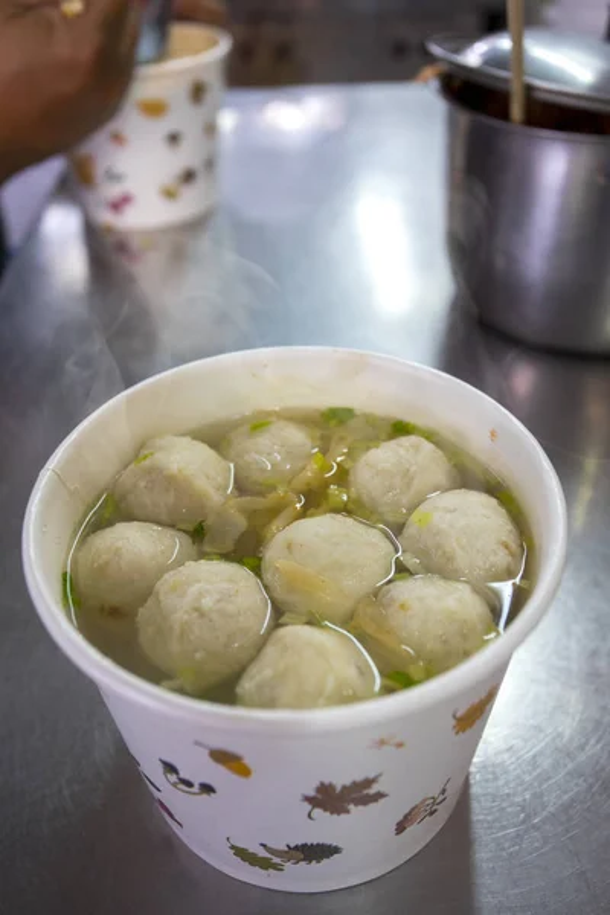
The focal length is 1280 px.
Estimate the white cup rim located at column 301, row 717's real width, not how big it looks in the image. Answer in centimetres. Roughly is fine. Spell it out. eleven centimetres
